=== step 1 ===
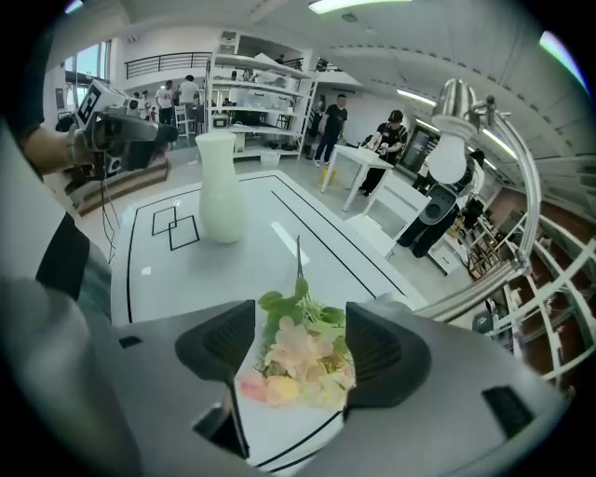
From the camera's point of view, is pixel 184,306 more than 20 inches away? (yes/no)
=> No.
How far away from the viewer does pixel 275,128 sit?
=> 108.7 inches.
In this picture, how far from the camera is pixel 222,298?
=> 8.3 inches.
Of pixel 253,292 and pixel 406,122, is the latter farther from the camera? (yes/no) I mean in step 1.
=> Yes.
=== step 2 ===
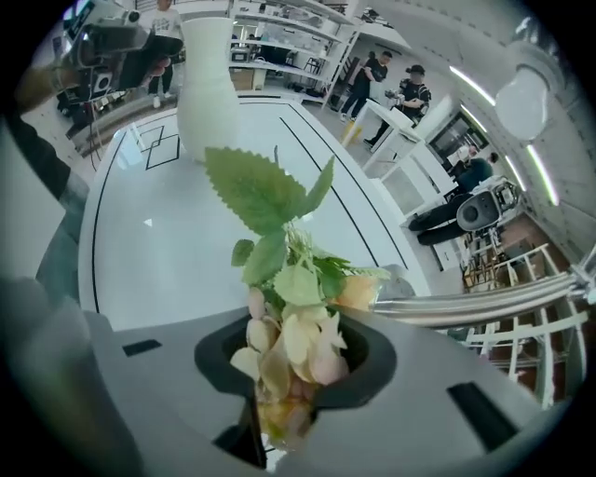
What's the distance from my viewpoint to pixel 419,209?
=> 31.9 inches.
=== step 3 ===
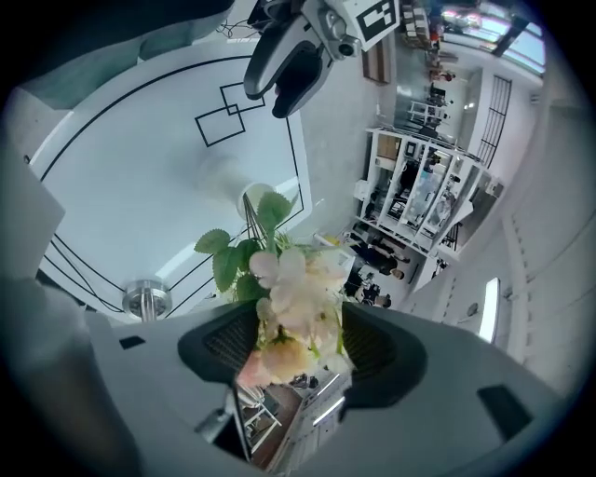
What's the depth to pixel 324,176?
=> 72.0 inches.
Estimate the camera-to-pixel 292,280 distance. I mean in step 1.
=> 10.3 inches.
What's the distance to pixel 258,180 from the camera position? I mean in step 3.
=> 14.5 inches.
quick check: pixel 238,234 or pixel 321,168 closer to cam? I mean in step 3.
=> Pixel 238,234.
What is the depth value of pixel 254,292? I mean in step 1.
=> 9.0 inches.
